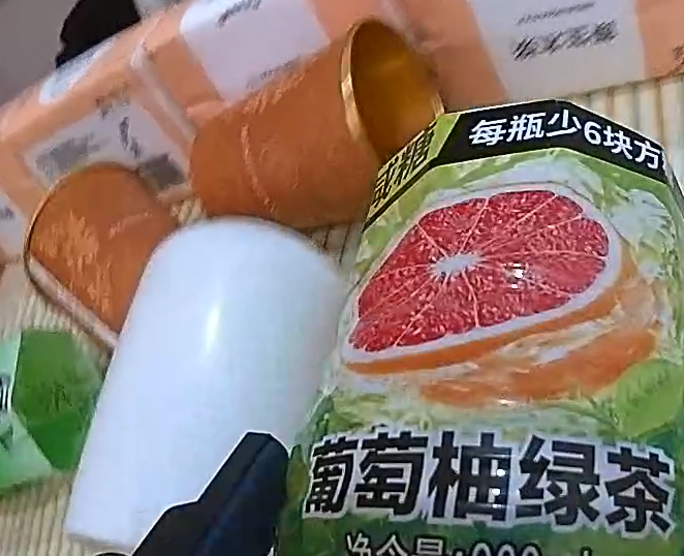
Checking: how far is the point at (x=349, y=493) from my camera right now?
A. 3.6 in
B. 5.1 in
A. 3.6 in
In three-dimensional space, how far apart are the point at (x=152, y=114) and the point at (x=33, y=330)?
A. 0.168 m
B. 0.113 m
B. 0.113 m
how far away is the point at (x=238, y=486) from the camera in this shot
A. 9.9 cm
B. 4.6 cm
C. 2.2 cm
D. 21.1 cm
A. 9.9 cm
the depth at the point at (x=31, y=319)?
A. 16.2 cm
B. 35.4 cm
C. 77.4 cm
B. 35.4 cm
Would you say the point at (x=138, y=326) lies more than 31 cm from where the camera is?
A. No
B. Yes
A. No
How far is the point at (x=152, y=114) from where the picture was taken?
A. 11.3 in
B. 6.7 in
A. 11.3 in
